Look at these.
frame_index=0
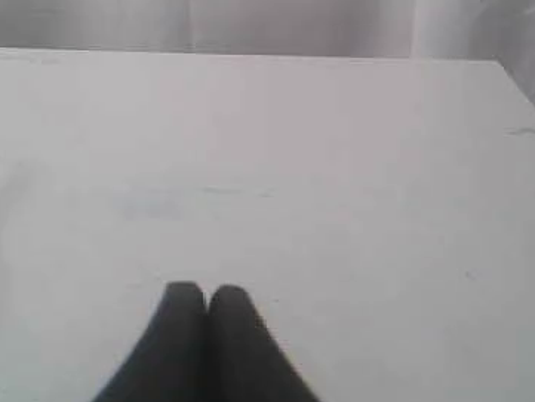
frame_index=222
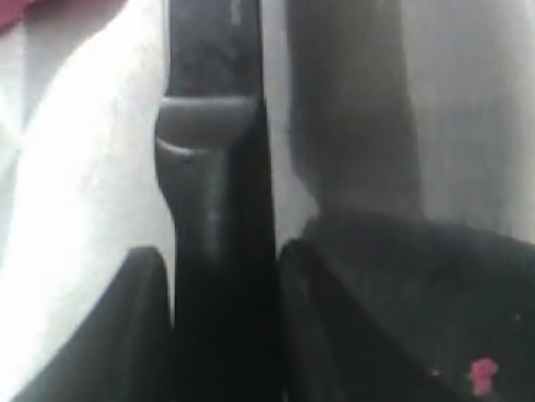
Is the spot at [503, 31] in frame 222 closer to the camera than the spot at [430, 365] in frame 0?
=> yes
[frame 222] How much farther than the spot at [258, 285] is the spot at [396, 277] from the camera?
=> around 3.6 centimetres
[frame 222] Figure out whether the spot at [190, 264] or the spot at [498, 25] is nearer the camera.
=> the spot at [190, 264]
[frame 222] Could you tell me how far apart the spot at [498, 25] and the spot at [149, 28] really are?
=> around 7.3 centimetres
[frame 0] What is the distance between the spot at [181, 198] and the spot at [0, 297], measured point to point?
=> around 12.9 centimetres
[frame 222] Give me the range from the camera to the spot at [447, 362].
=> around 14.0 centimetres
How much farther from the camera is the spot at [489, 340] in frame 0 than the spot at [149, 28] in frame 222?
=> 20.1 centimetres
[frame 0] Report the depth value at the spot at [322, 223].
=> around 43.8 centimetres
